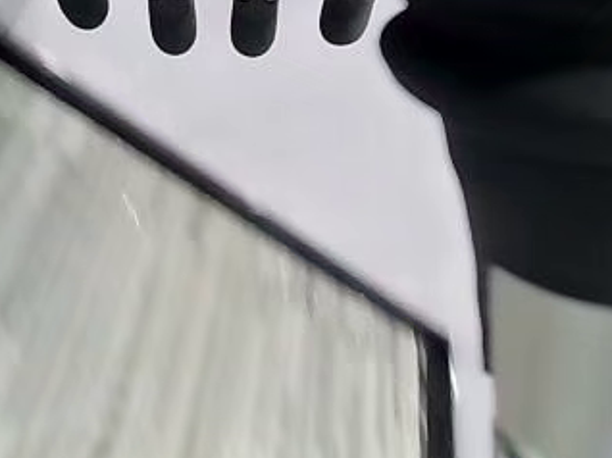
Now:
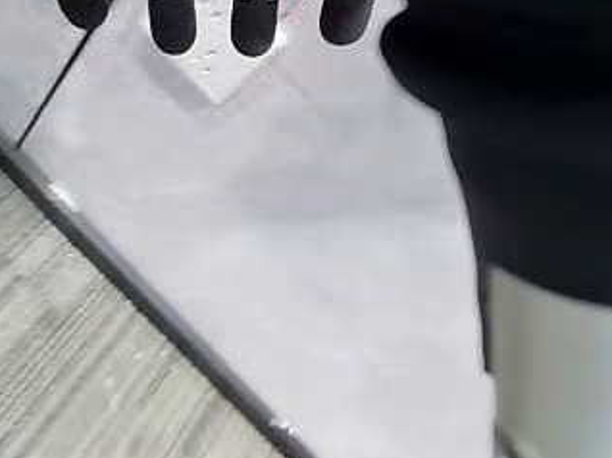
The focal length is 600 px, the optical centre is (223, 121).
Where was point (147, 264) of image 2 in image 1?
[122, 110]
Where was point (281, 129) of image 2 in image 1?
out of view
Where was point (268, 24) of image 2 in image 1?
on the gripper
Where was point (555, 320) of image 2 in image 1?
on the gripper
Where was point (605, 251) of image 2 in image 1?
on the gripper
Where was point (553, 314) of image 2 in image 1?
on the gripper
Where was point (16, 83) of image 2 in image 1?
out of view
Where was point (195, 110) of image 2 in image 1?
out of view
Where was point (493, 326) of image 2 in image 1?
on the gripper
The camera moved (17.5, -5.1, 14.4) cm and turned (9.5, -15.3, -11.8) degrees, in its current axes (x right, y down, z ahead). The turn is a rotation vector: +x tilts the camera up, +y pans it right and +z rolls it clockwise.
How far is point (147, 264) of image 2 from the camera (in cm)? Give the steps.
In image 1: (122, 110)
Lens distortion: small
Without the rotation = (122, 110) rotated by (-9.5, 15.3, 11.8) degrees = (276, 206)
Shift in x = 276 - 147 = 129 px
Pixels from centre = 276 - 223 = 53 px
Depth = (focal length × move right - pixels from centre × move ahead) / shift = (600 × 17.5 - 53 × 14.4) / 129 = (10500 - 763.2) / 129 = 9736.8 / 129 = 75.5 cm
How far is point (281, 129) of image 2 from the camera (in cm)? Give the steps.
In image 1: out of view, so can't triangulate
Depth ≈ 49.7 cm
